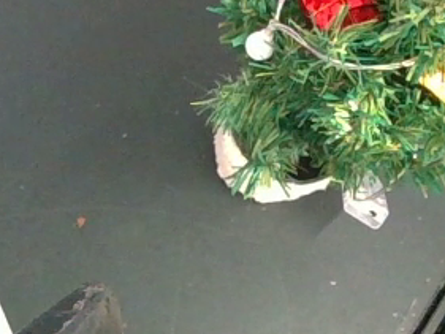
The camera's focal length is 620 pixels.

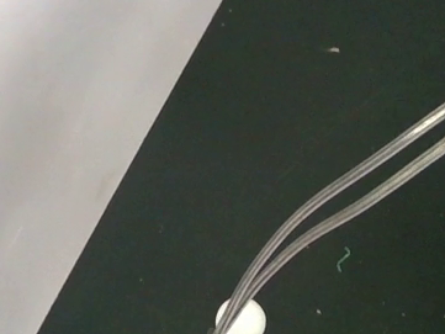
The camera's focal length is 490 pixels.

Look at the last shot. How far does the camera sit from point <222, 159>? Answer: 44.3 cm
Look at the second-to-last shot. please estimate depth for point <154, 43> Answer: 53.3 cm
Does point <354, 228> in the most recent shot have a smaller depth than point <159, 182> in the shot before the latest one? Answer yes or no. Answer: yes
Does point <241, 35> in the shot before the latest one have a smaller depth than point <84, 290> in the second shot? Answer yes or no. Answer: yes
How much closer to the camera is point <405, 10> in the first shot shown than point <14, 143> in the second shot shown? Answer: 10.1 cm
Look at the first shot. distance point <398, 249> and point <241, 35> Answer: 28.2 cm
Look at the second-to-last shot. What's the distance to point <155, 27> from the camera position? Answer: 53.8 cm
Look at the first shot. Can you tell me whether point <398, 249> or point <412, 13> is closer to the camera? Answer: point <412, 13>
